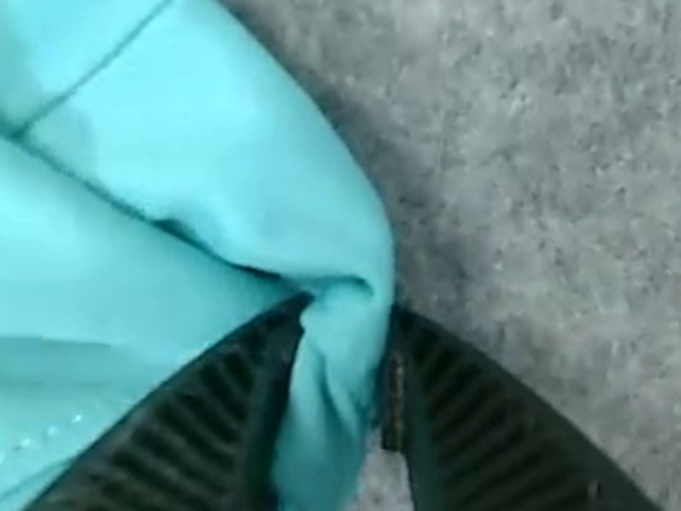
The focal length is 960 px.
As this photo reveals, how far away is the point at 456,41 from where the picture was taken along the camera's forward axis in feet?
0.40

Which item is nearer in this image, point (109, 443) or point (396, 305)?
point (109, 443)

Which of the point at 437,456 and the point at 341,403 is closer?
the point at 437,456

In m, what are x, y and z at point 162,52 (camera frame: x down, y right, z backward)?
(-0.025, -0.022, -0.120)

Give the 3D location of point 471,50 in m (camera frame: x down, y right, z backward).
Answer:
(-0.026, 0.017, -0.122)

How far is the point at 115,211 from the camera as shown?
0.412ft

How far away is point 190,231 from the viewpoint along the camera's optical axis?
5.00 inches

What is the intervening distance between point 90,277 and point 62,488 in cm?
3.5

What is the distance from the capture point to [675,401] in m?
0.13

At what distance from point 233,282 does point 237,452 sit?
0.103 feet

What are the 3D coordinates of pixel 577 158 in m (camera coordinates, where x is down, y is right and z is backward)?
(-0.013, 0.031, -0.125)

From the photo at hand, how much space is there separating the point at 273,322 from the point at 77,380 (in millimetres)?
28

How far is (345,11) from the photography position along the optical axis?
120 mm

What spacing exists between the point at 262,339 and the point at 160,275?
17 mm

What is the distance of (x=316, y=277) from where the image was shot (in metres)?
0.13

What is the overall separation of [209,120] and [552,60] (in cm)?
4.4

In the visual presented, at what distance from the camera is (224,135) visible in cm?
12.1

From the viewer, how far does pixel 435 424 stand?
109 millimetres

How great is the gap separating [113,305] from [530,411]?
55 millimetres

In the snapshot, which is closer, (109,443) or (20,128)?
(109,443)

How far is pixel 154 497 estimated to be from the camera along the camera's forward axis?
0.10m
